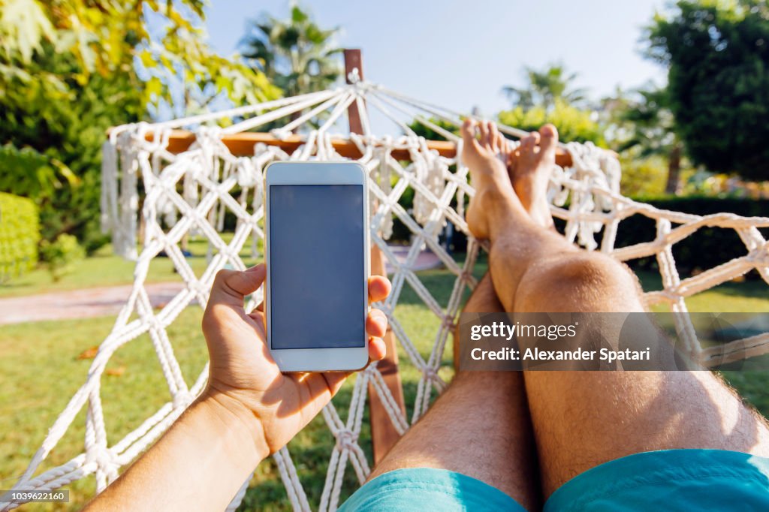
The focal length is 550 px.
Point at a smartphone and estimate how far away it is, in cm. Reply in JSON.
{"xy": [317, 265], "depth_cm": 42.2}
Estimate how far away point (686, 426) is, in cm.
36.5
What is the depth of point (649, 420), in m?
0.372
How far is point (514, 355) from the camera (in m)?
0.502
